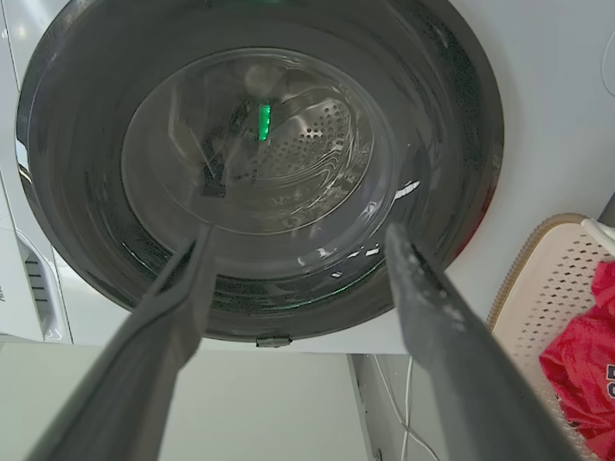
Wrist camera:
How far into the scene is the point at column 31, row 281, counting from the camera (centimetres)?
55 cm
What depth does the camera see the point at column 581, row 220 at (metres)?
0.47 m
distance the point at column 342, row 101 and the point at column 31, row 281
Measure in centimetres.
46 cm
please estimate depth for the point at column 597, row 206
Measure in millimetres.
591 mm
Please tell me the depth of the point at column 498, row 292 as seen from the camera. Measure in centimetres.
61 cm
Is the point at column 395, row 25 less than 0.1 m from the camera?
No
